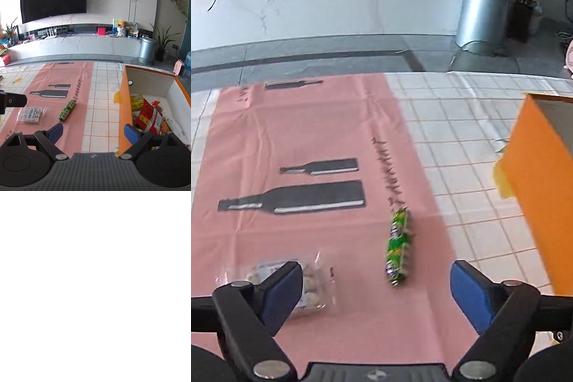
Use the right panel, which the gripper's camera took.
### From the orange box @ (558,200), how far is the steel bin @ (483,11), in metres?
Straight line: 1.505 m.

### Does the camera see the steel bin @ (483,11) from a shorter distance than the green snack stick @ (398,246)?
nope

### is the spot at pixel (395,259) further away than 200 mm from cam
yep

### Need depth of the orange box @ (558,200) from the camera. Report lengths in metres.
I'd say 0.340 m.

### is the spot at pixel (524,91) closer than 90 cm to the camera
yep

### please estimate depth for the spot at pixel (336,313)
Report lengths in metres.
Roughly 0.314 m.

